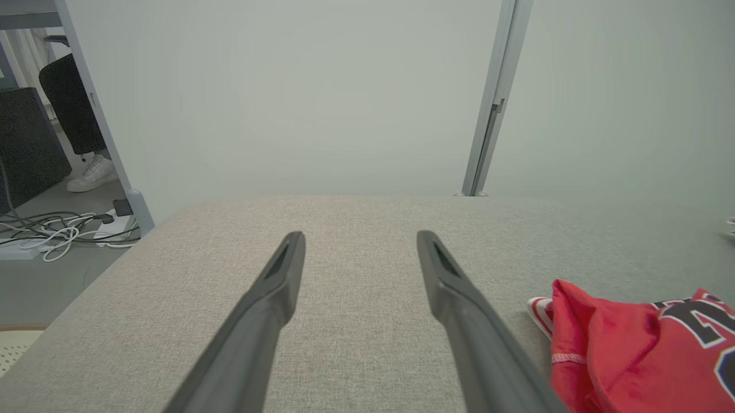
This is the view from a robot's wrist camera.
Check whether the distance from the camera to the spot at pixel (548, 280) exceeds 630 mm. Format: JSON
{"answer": false}
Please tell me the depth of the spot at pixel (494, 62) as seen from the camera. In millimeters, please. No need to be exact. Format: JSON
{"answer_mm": 670}
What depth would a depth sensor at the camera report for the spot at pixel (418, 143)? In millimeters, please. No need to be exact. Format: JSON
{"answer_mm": 765}
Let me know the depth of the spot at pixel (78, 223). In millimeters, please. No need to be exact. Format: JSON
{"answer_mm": 1088}
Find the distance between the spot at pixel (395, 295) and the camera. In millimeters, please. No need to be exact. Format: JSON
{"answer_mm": 292}
